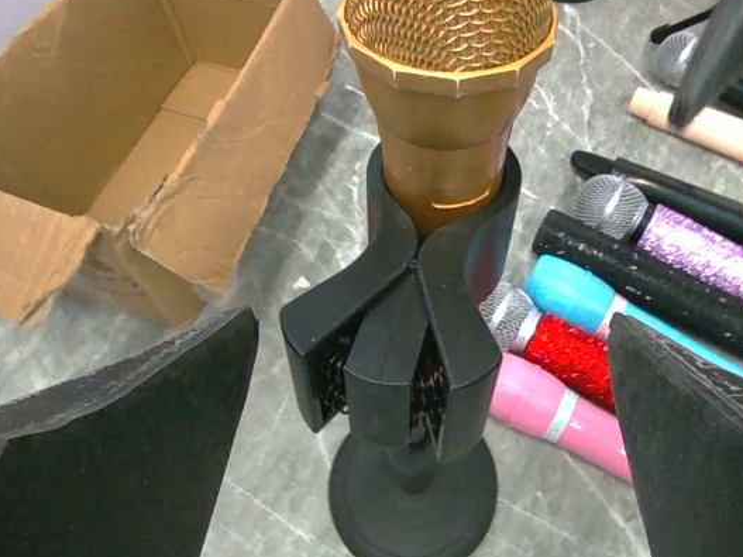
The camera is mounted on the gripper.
**Sideways adjustment for the cardboard box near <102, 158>? Roughly is fine.**
28 cm left.

**How far do the arm's fingertips sit from the gold microphone near <446, 17>? Roughly is fine.**
I'd put it at 8 cm.

**How far must the jaws travel forward to reach the level of the cardboard box? Roughly is fine.**
About 28 cm, forward only.

